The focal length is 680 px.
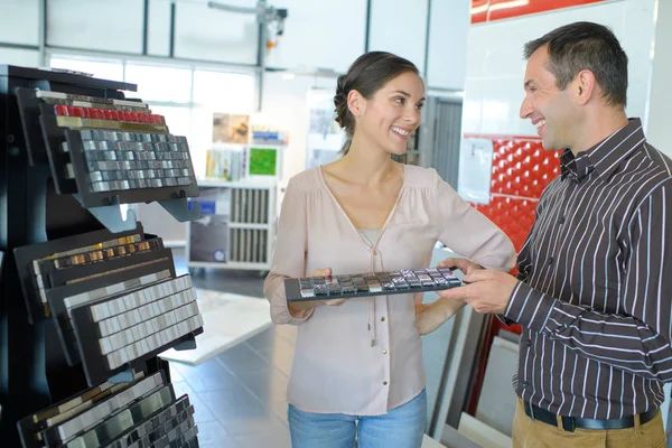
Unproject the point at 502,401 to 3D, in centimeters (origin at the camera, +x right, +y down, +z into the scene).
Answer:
(92, 98, 375)

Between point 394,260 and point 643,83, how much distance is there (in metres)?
1.69

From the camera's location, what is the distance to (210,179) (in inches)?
366

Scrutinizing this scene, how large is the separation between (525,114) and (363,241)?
598 millimetres

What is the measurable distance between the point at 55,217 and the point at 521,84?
2.82 metres

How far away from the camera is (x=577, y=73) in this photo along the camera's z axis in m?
1.77

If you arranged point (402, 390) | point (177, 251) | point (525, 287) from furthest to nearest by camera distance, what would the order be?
point (177, 251) → point (402, 390) → point (525, 287)

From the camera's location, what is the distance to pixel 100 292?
1.55 meters

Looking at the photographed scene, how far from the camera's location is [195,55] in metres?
13.0

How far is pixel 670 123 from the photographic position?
3018 mm

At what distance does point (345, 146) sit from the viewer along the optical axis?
2.91 metres

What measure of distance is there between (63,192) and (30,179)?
0.50 feet

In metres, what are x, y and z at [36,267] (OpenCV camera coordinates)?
(-0.65, 0.09, 1.48)

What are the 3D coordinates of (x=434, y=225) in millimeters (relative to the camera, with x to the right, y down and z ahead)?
(313, 5, 2176)

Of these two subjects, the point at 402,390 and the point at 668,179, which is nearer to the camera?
the point at 668,179

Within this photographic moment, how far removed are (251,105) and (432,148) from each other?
4.04 m

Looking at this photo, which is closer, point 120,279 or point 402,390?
point 120,279

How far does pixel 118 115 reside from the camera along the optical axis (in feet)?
5.36

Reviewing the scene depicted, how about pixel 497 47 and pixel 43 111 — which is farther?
pixel 497 47

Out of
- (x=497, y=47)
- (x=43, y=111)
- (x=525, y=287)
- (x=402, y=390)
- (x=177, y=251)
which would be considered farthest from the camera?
(x=177, y=251)

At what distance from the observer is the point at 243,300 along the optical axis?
8141mm

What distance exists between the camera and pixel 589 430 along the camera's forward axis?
1.75 meters

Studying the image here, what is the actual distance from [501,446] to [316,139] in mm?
6571
